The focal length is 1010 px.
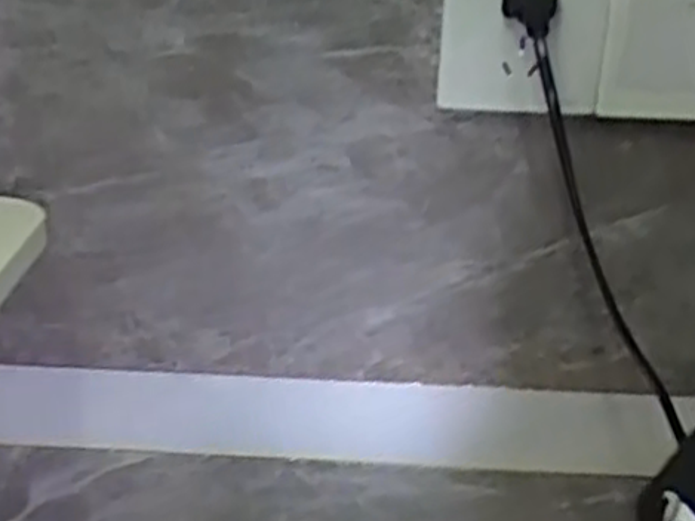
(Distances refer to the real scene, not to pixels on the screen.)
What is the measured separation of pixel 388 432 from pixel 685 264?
0.213m

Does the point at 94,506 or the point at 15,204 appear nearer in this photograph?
the point at 15,204

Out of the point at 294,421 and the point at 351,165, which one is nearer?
the point at 351,165

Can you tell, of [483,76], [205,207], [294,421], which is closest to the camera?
[483,76]

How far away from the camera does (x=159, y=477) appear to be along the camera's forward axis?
0.682m

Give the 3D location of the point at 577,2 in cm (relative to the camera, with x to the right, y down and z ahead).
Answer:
(11.8, -13.3, 51.6)

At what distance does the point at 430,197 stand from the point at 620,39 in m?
0.135

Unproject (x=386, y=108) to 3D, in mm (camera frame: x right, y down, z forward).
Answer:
(21, -84, 558)

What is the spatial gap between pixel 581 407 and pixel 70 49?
1.234 ft

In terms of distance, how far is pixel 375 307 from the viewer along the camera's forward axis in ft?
2.008

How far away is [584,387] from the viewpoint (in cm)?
63.0

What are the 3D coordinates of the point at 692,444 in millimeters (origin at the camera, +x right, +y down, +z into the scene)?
(138, 74, 408)

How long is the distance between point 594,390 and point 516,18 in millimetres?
247

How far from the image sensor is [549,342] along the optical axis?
616 mm

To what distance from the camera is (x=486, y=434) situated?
652mm

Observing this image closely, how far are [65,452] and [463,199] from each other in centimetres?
32.0

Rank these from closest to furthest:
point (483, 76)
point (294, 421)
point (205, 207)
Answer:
point (483, 76), point (205, 207), point (294, 421)

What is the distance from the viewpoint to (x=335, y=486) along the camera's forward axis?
2.227 ft

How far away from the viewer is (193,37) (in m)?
0.550

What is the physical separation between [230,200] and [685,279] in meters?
0.271

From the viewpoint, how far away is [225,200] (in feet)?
1.931

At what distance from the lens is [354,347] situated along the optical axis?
24.74 inches
